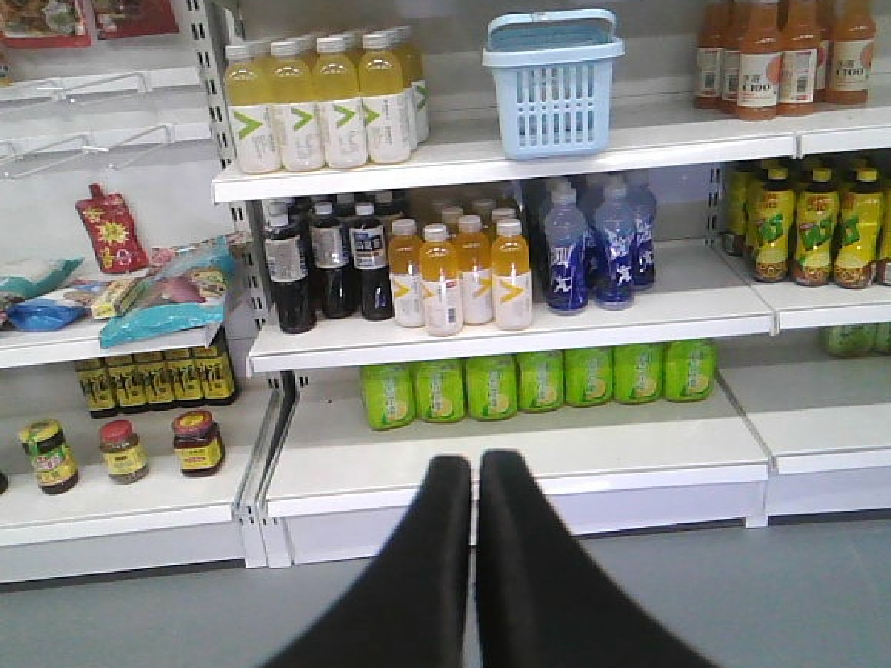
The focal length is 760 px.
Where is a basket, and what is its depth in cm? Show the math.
Location: (550, 91)
Edge pixels: (494, 88), (613, 80)
Size in the image = √((613 − 494)² + (88 − 80)²) = 119 px
True size ≈ 16.7 cm
Distance from the camera = focal length × true size / size in the image = 760 × 16.7 / 119 = 106.7 cm
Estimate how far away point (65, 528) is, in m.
1.32
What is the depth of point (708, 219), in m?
1.59
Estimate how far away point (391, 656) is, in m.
0.07
